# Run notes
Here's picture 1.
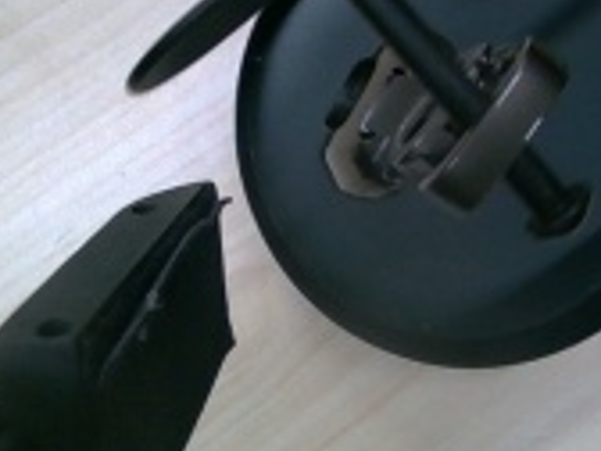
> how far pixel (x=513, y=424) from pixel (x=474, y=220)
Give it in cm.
7.5 centimeters
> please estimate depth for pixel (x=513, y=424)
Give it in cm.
27.3 centimeters
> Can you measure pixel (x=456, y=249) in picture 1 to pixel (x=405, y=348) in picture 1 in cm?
3.8 centimeters
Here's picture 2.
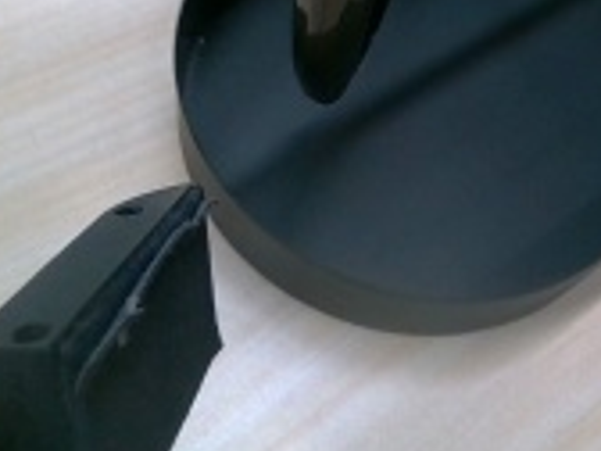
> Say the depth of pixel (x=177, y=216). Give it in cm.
9.4 centimeters
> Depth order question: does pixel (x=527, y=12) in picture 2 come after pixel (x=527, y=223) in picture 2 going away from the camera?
yes
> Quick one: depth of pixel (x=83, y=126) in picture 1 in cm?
26.4 centimeters
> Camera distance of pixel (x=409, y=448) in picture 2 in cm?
20.7 centimeters
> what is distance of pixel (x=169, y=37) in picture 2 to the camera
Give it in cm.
25.9 centimeters
